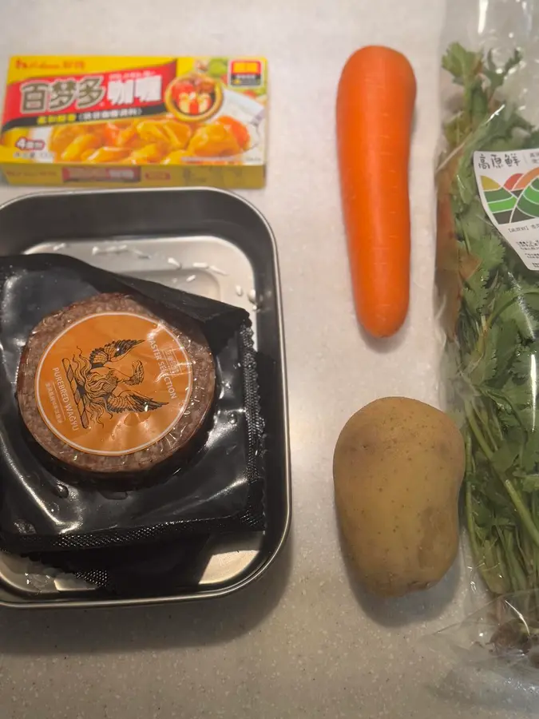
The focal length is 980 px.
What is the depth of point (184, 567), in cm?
51.4
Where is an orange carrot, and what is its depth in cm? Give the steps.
Pixel: (378, 183)
Endpoints: (373, 46), (380, 336)
Size in the image = √((380 − 373)² + (336 − 46)²) = 290 px
True size ≈ 17.9 cm
Distance = focal length × true size / size in the image = 980 × 17.9 / 290 = 60.5 cm
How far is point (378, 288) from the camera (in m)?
0.578
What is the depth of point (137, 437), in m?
0.512
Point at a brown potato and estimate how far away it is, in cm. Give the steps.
Pixel: (398, 493)
Endpoints: (398, 397), (400, 593)
Size in the image = √((400 − 398)² + (593 − 397)²) = 196 px
True size ≈ 9.9 cm
Distance = focal length × true size / size in the image = 980 × 9.9 / 196 = 49.5 cm
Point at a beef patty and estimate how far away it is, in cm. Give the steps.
Pixel: (114, 385)
Endpoints: (17, 385), (215, 383)
Size in the image = √((215 − 17)² + (385 − 383)²) = 198 px
True size ≈ 10.6 cm
Distance = focal length × true size / size in the image = 980 × 10.6 / 198 = 52.5 cm
